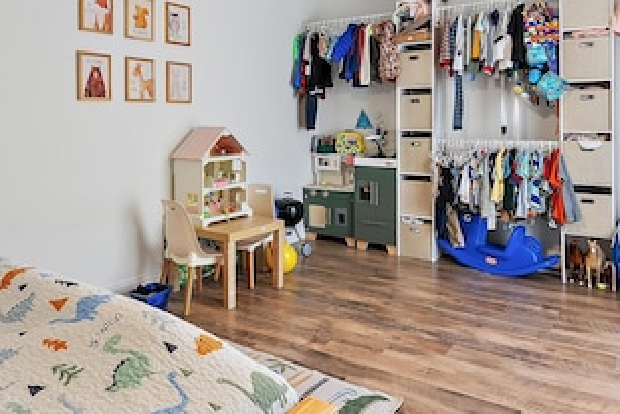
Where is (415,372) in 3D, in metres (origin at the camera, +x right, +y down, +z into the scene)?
(0.46, 0.74, 2.72)

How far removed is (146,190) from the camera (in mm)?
3554

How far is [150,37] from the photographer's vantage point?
3391mm

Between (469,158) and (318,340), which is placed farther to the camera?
(469,158)

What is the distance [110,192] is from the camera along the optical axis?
10.8 ft

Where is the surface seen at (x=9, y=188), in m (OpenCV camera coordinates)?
(-1.61, -0.10, 2.73)

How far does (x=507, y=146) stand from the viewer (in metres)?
4.30

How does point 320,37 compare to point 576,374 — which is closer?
point 576,374

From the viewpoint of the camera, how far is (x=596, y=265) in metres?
4.07

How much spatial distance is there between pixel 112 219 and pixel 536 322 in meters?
2.58

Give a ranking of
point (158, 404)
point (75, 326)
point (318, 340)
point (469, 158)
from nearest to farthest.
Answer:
point (158, 404), point (75, 326), point (318, 340), point (469, 158)

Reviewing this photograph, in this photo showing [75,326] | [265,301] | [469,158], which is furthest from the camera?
[469,158]

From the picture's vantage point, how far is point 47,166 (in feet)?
9.53

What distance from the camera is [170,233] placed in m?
3.42

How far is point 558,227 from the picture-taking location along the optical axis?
170 inches

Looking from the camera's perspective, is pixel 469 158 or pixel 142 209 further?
pixel 469 158

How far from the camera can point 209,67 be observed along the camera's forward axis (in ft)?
12.9

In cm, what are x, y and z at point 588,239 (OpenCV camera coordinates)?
(192, 18, 414)

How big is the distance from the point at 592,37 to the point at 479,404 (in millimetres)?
2753

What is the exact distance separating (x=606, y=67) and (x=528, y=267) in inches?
59.4

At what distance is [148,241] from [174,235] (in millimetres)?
329

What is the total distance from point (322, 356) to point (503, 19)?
2.88m

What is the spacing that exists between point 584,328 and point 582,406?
3.10 feet
